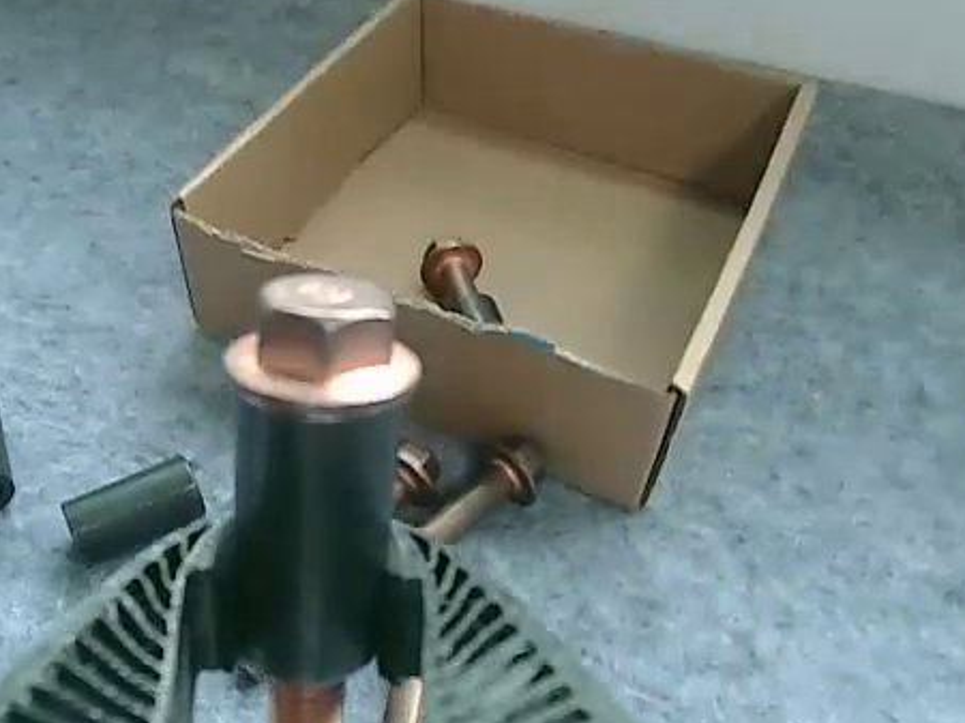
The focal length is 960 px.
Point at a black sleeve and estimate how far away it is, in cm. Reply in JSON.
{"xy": [305, 515], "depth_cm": 10.3}
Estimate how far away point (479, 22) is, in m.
0.36
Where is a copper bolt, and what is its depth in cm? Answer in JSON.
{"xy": [322, 348], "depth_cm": 9.6}
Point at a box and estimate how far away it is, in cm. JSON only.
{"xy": [556, 408], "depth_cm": 25.2}
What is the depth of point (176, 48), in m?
0.44
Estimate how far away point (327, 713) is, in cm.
11.7
